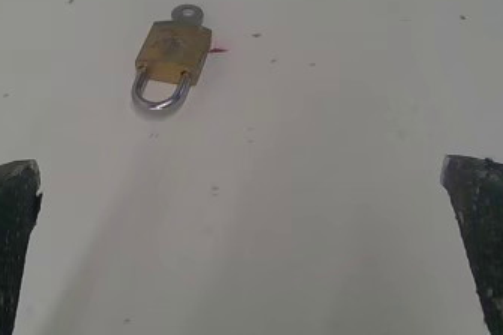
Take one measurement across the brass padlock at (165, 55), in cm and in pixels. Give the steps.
True span ~ 2.4 cm
Edge pixels: (141, 46), (200, 69)
Span in the image = sqrt((200 - 141)**2 + (69 - 46)**2) = 63 px
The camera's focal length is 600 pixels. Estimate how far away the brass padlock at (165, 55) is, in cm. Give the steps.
Depth = focal length * true span / span in the image = 600 * 2.4 / 63 = 22.9 cm
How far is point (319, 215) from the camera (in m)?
0.180
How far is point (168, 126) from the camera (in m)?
0.208
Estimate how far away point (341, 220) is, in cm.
17.8
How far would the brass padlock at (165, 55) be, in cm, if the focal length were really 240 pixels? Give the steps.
Depth = focal length * true span / span in the image = 240 * 2.4 / 63 = 9.1 cm
